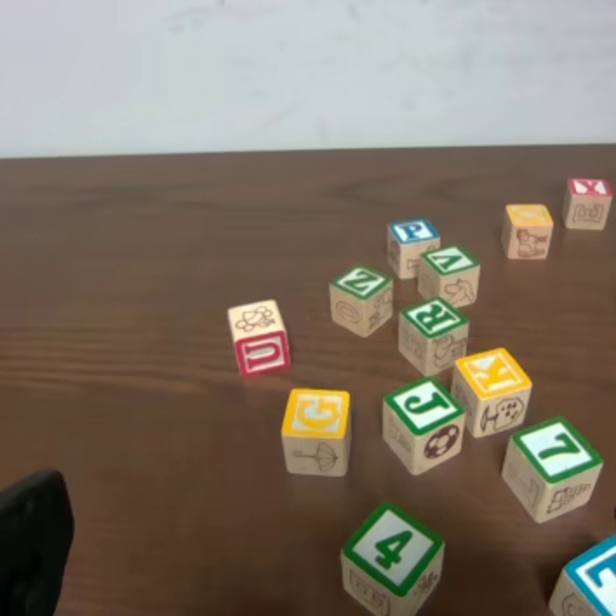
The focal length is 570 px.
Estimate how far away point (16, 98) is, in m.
0.59
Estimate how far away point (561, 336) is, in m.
0.35
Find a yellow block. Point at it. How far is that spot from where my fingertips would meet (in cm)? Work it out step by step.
Where the fingertips would meet: pixel (334, 503), depth ≈ 9.5 cm
Yellow block: pixel (319, 408), depth ≈ 27.6 cm
Ahead = object depth − fingertip depth = 27.6 − 9.5 = 18.1 cm
Right of the fingertips ≈ -0.9 cm
Down from the fingertips ≈ 1.7 cm
Straight-line distance = √(ahead² + right² + down²) = √(18.1² + (-0.9)² + 1.7²) = 18.2 cm
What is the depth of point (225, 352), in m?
0.35
